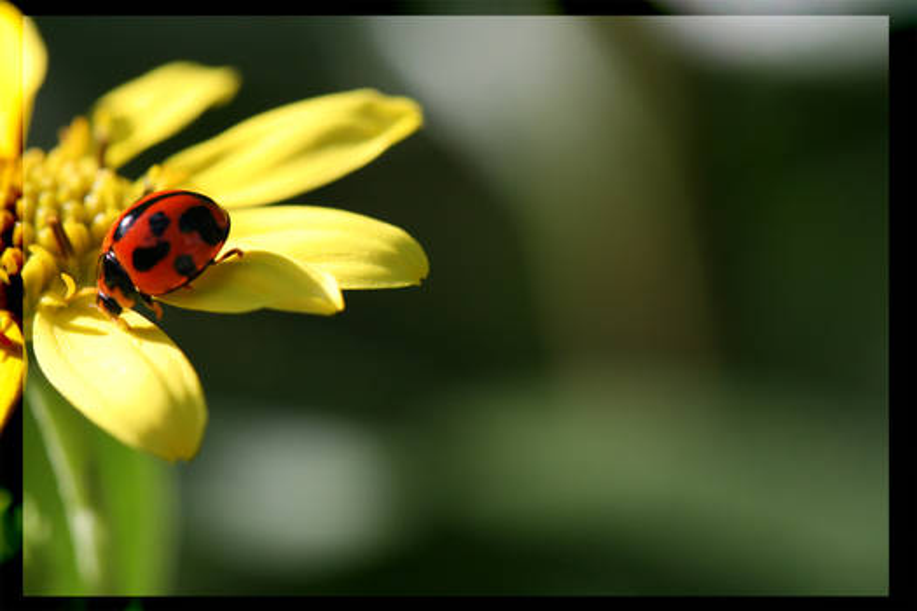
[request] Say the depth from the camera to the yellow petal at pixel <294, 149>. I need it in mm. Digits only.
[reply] 67
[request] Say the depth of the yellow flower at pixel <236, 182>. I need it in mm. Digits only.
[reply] 67
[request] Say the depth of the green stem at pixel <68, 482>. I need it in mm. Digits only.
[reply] 63
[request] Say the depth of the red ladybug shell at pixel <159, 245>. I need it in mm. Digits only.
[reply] 57
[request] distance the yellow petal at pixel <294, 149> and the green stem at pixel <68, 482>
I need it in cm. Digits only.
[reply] 1.9
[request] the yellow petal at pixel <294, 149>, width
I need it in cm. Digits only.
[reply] 0.4
